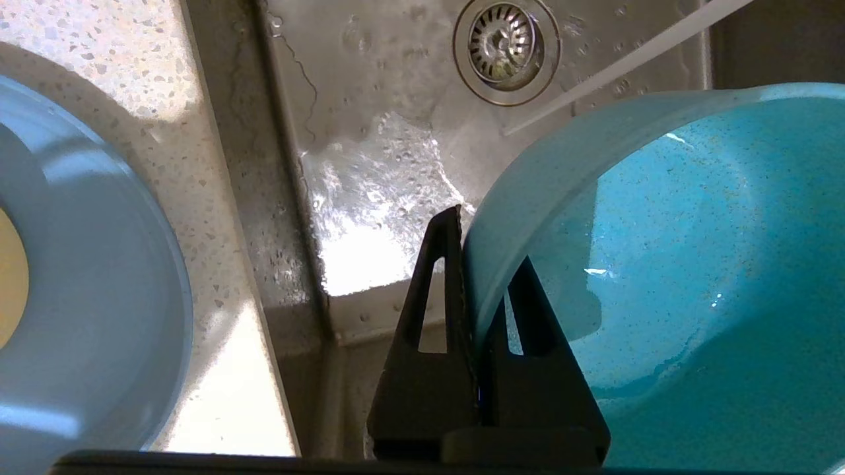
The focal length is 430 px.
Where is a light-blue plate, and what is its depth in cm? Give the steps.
Location: (95, 355)
Opposite edges: (30, 275), (187, 275)
Apparent size = 187 − 30 = 157 px
True size ≈ 6.6 cm
Distance = focal length × true size / apparent size = 430 × 6.6 / 157 = 18.1 cm
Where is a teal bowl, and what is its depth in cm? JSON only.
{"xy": [667, 206], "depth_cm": 13.4}
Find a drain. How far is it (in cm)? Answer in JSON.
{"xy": [506, 40], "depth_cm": 44.0}
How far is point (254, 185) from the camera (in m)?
0.26
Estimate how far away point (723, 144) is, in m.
0.12
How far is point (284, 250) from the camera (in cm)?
31.1
